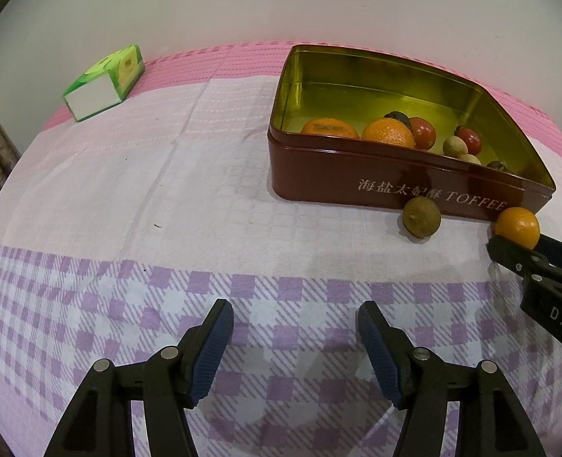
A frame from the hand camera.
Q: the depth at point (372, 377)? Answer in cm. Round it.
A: about 10 centimeters
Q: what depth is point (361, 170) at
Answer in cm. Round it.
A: about 13 centimeters
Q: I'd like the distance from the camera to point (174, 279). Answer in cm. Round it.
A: about 13 centimeters
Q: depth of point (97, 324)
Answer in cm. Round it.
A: about 12 centimeters
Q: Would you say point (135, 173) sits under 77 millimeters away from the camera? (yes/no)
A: no
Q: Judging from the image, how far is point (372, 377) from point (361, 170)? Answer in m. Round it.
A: about 0.11 meters
